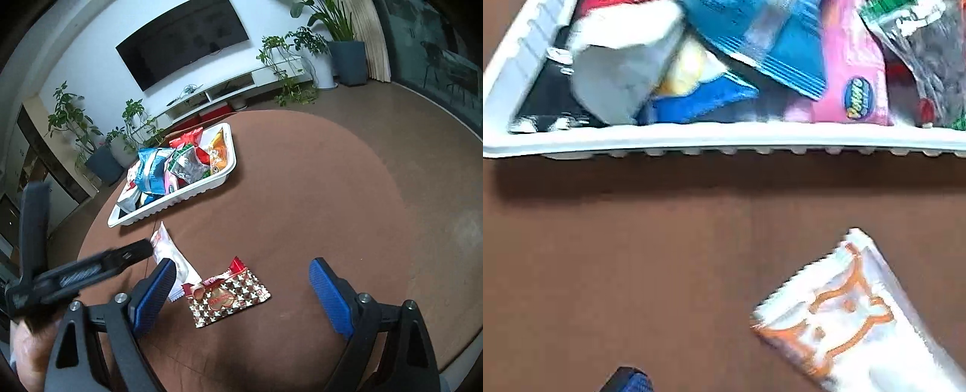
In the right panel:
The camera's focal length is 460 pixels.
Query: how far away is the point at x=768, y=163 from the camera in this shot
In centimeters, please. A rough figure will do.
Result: 17 cm
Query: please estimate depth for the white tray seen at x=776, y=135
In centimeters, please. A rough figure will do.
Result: 15 cm
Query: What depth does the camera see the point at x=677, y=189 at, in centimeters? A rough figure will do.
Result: 16 cm
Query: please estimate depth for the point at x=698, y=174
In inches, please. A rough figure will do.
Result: 7 in
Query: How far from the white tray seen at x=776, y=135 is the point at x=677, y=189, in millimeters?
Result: 40 mm
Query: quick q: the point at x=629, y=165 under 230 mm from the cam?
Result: Yes
